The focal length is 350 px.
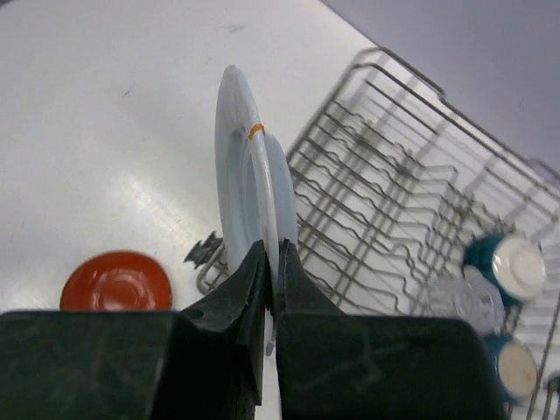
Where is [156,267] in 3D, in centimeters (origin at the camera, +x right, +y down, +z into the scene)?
(-15.9, 7.2, 42.0)

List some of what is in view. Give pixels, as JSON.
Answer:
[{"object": "pale blue-grey plate", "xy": [248, 166]}]

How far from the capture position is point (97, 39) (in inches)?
20.30

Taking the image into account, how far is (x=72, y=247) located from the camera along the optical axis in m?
0.422

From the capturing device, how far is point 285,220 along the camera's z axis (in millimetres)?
150

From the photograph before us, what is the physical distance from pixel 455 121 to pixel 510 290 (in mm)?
293

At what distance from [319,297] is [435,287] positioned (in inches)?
16.33

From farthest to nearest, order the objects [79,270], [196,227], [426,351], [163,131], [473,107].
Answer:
1. [473,107]
2. [163,131]
3. [196,227]
4. [79,270]
5. [426,351]

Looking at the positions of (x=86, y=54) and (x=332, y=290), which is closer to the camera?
(x=332, y=290)

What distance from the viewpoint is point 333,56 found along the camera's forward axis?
0.606 m

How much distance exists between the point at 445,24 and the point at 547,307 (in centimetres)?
47.9

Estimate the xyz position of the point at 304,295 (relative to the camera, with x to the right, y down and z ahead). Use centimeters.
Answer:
(0.5, 2.2, 8.8)

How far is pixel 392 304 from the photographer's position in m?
0.491

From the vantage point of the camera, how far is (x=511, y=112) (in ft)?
1.883

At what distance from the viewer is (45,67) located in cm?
48.4

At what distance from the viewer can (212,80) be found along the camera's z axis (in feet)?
1.767

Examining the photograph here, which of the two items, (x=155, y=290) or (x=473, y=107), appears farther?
(x=473, y=107)

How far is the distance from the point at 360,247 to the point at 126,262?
31.6cm
